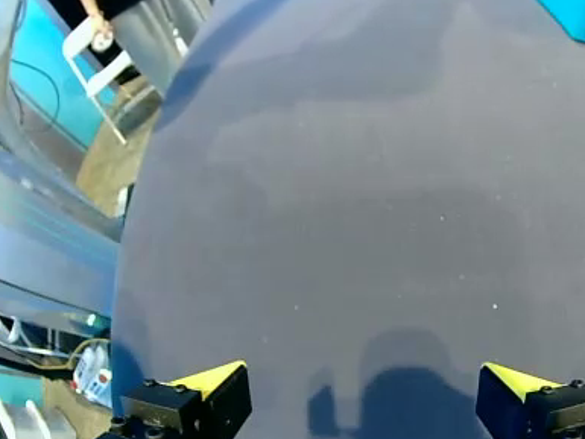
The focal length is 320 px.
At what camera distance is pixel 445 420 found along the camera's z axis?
18.0 cm

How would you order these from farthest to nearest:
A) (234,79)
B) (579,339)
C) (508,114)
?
(234,79) → (508,114) → (579,339)

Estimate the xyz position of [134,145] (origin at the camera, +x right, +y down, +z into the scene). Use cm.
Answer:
(-103.0, -48.5, 184.1)

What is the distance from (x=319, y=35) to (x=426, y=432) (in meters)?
0.491

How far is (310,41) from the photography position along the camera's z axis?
41.3 centimetres

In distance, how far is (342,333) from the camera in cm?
23.6

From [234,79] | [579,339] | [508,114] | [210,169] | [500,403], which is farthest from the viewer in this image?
[234,79]

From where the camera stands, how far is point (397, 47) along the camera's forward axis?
35.5cm

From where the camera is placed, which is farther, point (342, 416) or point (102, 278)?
point (102, 278)

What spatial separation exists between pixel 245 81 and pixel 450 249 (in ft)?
1.129

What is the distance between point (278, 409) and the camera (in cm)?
22.7

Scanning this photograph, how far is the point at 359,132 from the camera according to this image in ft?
1.021

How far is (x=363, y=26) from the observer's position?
397mm

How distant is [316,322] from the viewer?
0.810 ft

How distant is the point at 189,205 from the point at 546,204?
0.361 meters

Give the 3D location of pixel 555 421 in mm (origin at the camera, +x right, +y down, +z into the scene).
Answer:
(60, 48, 45)

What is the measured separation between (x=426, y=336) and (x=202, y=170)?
0.293 m

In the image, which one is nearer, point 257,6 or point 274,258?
point 274,258

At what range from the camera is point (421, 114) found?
0.297 m

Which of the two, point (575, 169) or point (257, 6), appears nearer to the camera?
point (575, 169)

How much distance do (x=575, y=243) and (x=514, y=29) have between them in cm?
33.5

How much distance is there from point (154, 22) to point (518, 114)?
4.147 feet

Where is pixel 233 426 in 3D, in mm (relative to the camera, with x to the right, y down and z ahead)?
(-24, 67, 90)
